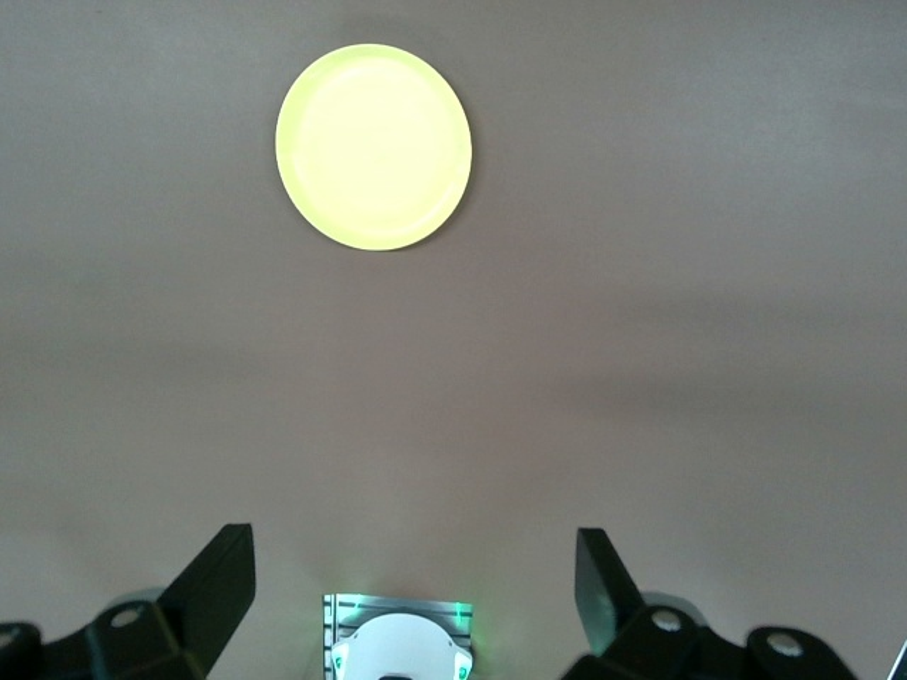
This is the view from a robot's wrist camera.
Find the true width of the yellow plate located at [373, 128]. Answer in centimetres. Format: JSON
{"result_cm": 18.4}
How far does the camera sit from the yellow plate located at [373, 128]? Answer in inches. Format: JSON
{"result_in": 20.4}
